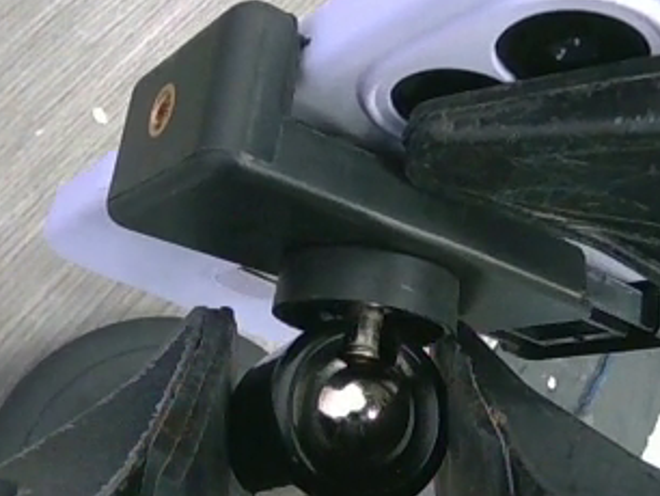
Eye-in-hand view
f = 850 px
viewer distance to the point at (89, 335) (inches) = 10.8
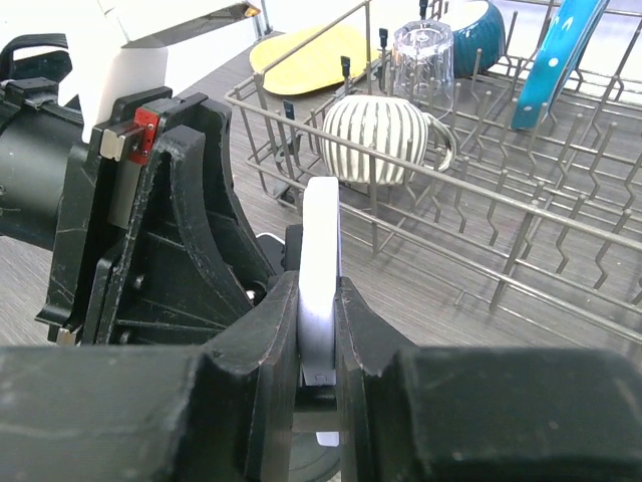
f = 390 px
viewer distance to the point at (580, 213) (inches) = 16.0
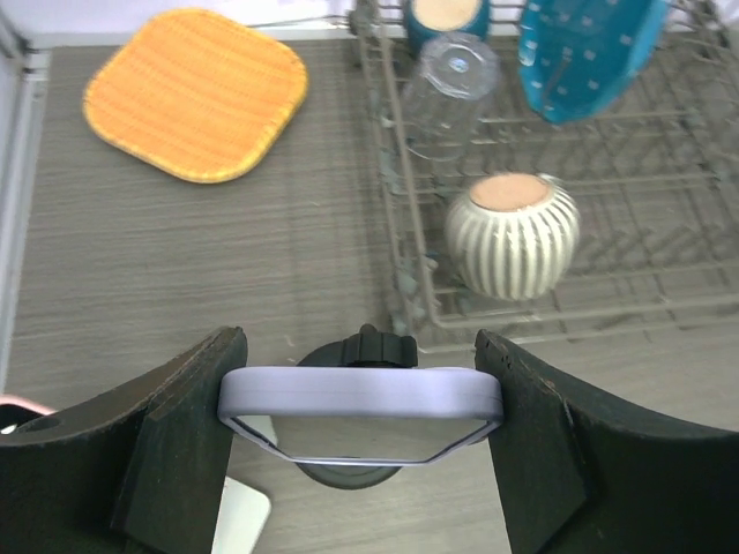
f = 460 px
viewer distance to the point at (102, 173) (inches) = 17.9
